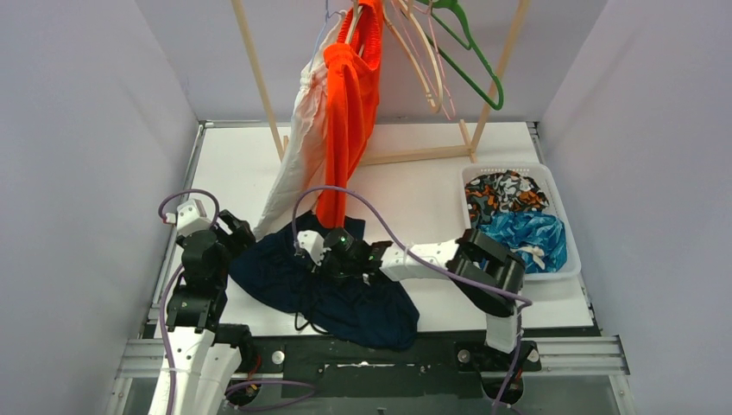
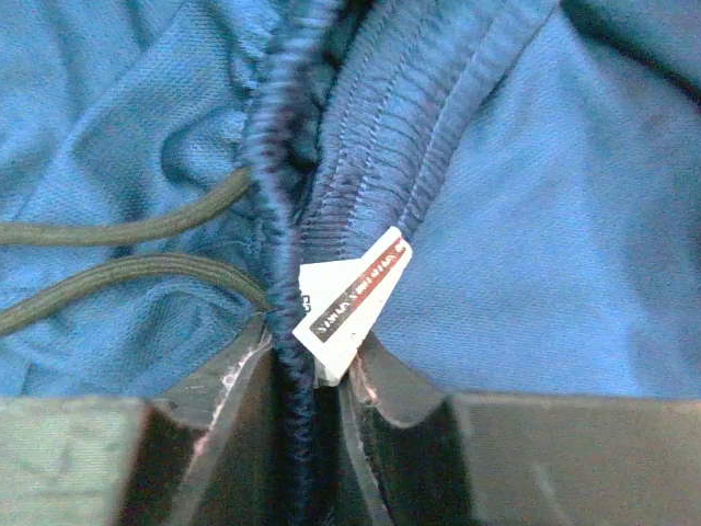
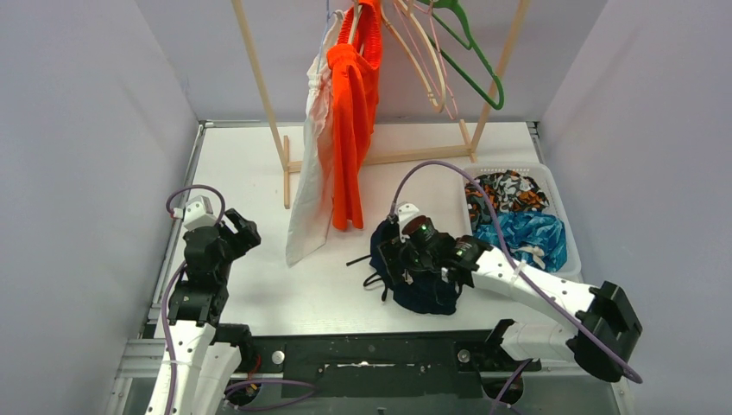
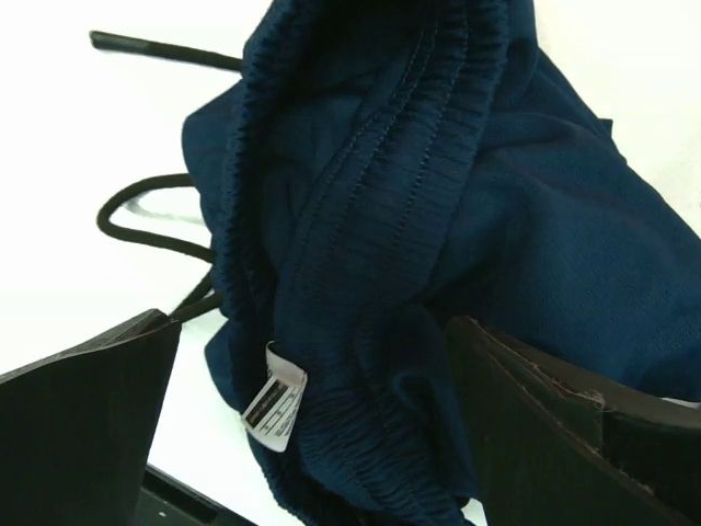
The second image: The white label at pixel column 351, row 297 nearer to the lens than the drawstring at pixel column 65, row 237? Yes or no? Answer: yes
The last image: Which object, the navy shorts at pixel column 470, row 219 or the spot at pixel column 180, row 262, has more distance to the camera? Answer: spot at pixel column 180, row 262
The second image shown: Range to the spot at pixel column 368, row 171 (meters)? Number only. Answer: 0.131
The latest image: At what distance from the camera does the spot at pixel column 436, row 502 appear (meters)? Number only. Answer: 0.166
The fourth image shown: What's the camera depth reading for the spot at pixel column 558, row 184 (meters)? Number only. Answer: 0.161
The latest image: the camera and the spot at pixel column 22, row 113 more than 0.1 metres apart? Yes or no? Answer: yes
